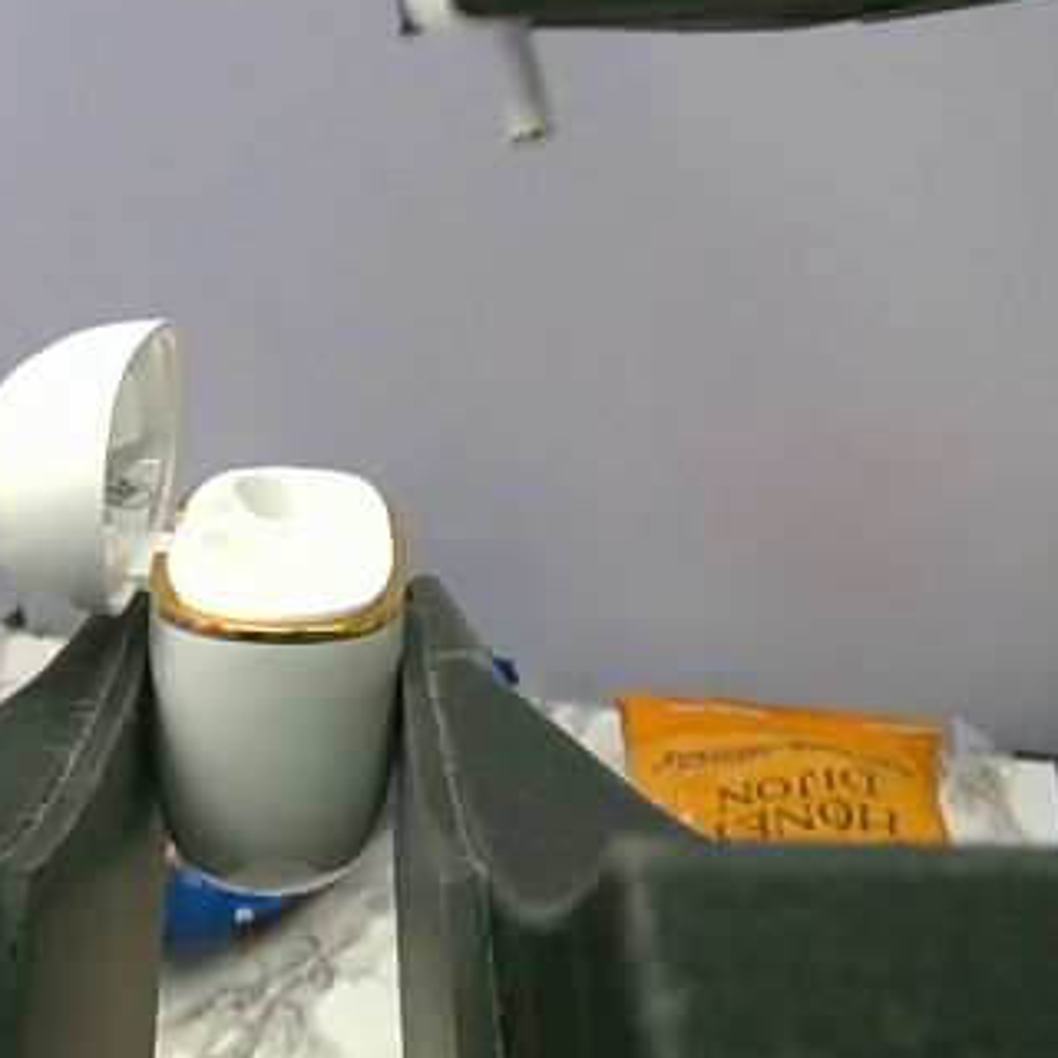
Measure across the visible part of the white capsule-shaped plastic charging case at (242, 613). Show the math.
Actual span ≈ 5.1 cm
Opposite edges: (69, 337), (375, 824)
Apparent span = sqrt((375 - 69)^2 + (824 - 337)^2) = 575 px
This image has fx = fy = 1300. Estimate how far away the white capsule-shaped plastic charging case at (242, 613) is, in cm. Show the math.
Depth = focal length * actual span / apparent span = 1300 * 5.1 / 575 = 11.5 cm
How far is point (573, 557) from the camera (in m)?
0.805
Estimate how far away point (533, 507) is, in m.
0.805
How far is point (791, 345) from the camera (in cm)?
70.3
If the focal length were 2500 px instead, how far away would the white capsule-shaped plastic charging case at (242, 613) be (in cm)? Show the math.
Depth = focal length * actual span / apparent span = 2500 * 5.1 / 575 = 22.2 cm
